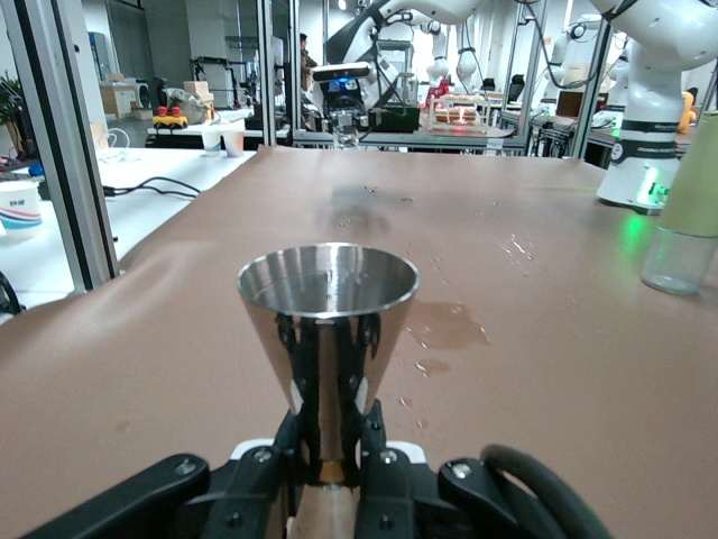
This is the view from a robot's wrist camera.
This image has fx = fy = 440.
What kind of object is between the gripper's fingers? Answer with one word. Jigger
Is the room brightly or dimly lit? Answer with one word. Brightly
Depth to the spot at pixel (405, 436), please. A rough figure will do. 337 millimetres
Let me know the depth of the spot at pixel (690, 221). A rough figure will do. 555 millimetres
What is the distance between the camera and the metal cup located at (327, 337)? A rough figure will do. 96 millimetres
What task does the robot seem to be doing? It seems to be handling a metal measuring cup, perhaps to pour or measure a liquid.
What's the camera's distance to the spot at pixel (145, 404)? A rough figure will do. 358 millimetres
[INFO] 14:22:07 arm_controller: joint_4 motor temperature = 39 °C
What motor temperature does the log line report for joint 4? 39 °C
